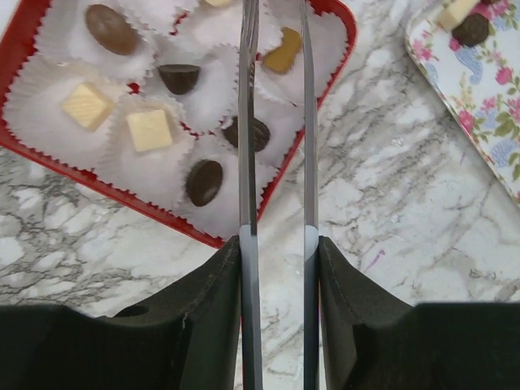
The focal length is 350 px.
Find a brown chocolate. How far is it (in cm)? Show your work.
Location: (205, 178)
Endpoints: (193, 203), (214, 161)
Apparent size = sqrt((214 - 193)^2 + (203 - 161)^2) = 47 px
Actual size ≈ 3.5 cm
Distance from the camera = focal length * actual size / apparent size = 350 * 3.5 / 47 = 26.1 cm
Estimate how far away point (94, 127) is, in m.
0.249
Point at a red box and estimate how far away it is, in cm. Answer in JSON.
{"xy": [15, 46], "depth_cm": 21.4}
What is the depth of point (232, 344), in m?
0.103
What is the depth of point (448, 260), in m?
0.331
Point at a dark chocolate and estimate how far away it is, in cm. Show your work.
Location: (179, 75)
Endpoints: (162, 79), (197, 79)
Apparent size = 197 - 162 = 35 px
Actual size ≈ 2.5 cm
Distance from the camera = focal length * actual size / apparent size = 350 * 2.5 / 35 = 25.0 cm
